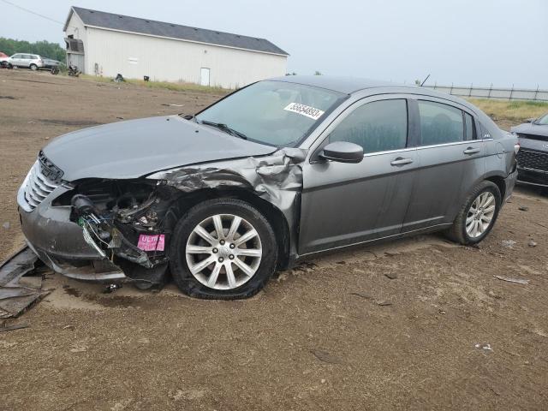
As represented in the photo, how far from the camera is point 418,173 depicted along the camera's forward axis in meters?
4.29

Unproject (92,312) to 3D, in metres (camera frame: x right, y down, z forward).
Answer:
(-1.25, 0.74, 3.18)

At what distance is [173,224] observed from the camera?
335 centimetres

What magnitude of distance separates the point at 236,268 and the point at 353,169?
4.10 ft

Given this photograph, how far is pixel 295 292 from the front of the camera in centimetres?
376

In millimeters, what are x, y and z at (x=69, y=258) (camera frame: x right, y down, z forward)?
(-1373, 354, 3109)

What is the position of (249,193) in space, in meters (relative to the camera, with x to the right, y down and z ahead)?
(-0.18, -0.09, 3.50)

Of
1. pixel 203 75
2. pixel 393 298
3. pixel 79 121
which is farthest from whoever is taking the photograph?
pixel 203 75

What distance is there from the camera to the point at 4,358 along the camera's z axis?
264cm

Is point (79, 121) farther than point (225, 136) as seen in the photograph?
Yes

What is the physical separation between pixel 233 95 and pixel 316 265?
6.62ft

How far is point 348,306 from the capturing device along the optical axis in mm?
3621

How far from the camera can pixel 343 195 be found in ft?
12.5

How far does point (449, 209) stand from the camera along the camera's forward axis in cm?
481

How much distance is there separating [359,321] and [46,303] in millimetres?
2241

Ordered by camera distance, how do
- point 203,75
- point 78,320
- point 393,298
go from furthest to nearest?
point 203,75
point 393,298
point 78,320

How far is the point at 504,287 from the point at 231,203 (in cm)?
274

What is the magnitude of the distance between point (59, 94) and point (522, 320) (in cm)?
1930

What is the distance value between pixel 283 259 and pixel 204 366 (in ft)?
3.98

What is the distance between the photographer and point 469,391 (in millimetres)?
2764

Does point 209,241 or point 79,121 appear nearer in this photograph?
point 209,241

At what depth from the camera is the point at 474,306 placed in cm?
388

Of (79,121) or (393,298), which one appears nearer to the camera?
(393,298)
